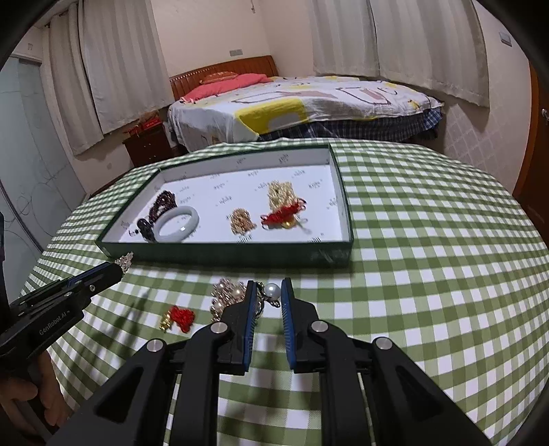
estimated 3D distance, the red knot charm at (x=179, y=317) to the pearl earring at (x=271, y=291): 3.9 inches
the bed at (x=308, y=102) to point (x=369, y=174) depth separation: 10.3 inches
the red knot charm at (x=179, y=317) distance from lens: 6.5 inches
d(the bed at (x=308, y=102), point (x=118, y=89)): 89.9 inches
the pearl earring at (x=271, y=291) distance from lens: 4.7 inches
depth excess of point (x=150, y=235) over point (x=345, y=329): 4.5 inches
